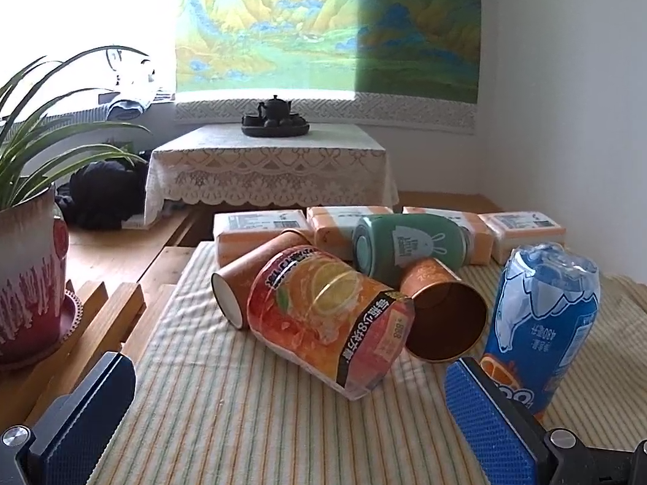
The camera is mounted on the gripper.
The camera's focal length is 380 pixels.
Query: Going sideways from the right border of the picture to the open copper-coloured cup at column 442, row 317, would the path cross the fallen orange-label bottle at column 329, row 320's horizontal position?
Result: no
Query: Panning which way, right or left, would bring the open copper-coloured cup at column 442, row 317 through the centre of the view before it exits?
Result: right
